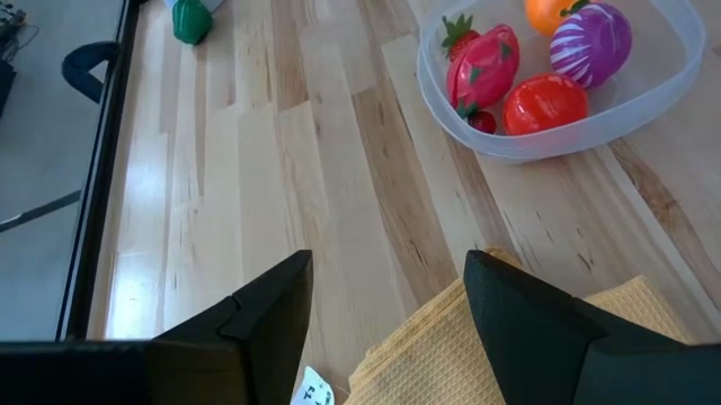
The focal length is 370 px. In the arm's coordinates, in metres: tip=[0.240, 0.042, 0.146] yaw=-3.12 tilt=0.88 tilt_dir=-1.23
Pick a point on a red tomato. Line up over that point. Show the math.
Red tomato: pixel (546, 101)
Going straight down, the gripper lands at: (456, 328)
Offset right in the image ≈ 0.078 m
Offset up in the image ≈ 0.145 m
Image right, in the arm's axes = (cos(yaw), sin(yaw)) = (cos(-3.12), sin(-3.12)) = (-1.000, -0.022)
Image up, in the arm's axes = (-sin(yaw), cos(yaw)) = (0.022, -1.000)
Move = offset right × image right + offset up × image up = 0.078 × (-1.000, -0.022) + 0.145 × (0.022, -1.000) = (-0.075, -0.147) m
Goal = tip + move = (0.240, 0.042) + (-0.075, -0.147) = (0.165, -0.105) m
Distance to move = √((-0.075)² + (-0.147)²) = 0.165 m
Lined up already (within 0.02 m)? 0.165 ≥ 0.02, so no
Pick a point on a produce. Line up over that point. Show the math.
Produce: pixel (592, 37)
Going straight down, the gripper lands at: (456, 328)
Offset right in the image ≈ 0.114 m
Offset up in the image ≈ 0.181 m
Image right, in the arm's axes = (cos(yaw), sin(yaw)) = (cos(-3.12), sin(-3.12)) = (-1.000, -0.022)
Image up, in the arm's axes = (-sin(yaw), cos(yaw)) = (0.022, -1.000)
Move = offset right × image right + offset up × image up = 0.114 × (-1.000, -0.022) + 0.181 × (0.022, -1.000) = (-0.110, -0.184) m
Goal = tip + move = (0.240, 0.042) + (-0.110, -0.184) = (0.130, -0.142) m
Distance to move = √((-0.110)² + (-0.184)²) = 0.214 m
Lined up already (within 0.02 m)? 0.214 ≥ 0.02, so no
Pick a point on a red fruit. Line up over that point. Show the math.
Red fruit: pixel (481, 119)
Going straight down, the gripper lands at: (456, 328)
Offset right in the image ≈ 0.035 m
Offset up in the image ≈ 0.163 m
Image right, in the arm's axes = (cos(yaw), sin(yaw)) = (cos(-3.12), sin(-3.12)) = (-1.000, -0.022)
Image up, in the arm's axes = (-sin(yaw), cos(yaw)) = (0.022, -1.000)
Move = offset right × image right + offset up × image up = 0.035 × (-1.000, -0.022) + 0.163 × (0.022, -1.000) = (-0.031, -0.164) m
Goal = tip + move = (0.240, 0.042) + (-0.031, -0.164) = (0.209, -0.122) m
Distance to move = √((-0.031)² + (-0.164)²) = 0.167 m
Lined up already (within 0.02 m)? 0.167 ≥ 0.02, so no
